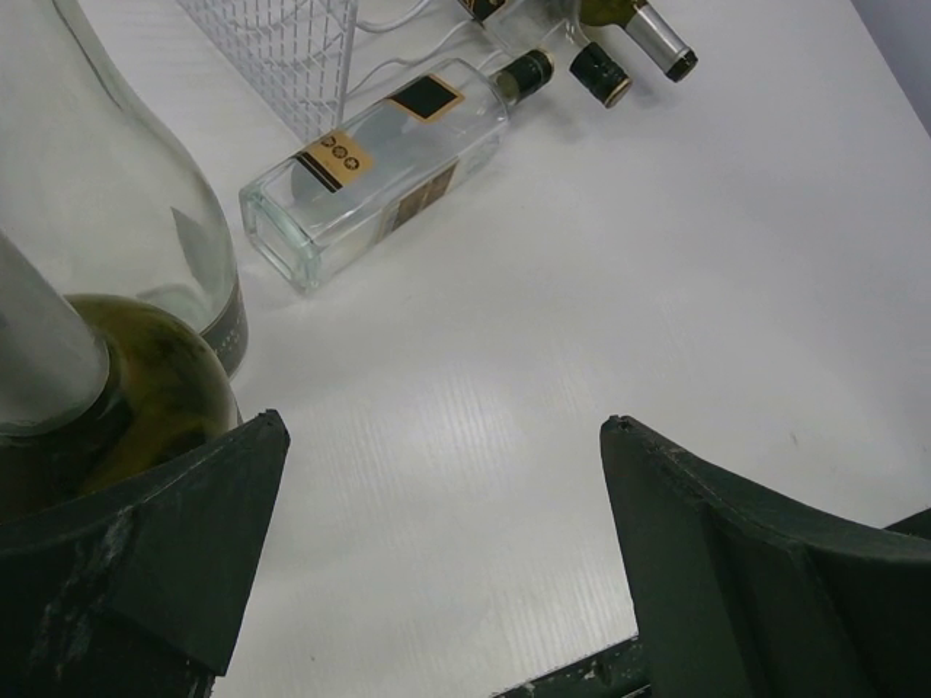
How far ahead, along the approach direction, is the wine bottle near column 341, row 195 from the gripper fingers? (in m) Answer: Roughly 0.218 m
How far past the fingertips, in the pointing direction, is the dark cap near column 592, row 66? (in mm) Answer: Roughly 389 mm
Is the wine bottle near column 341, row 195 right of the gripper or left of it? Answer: Left
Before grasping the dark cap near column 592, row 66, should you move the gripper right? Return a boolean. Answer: True
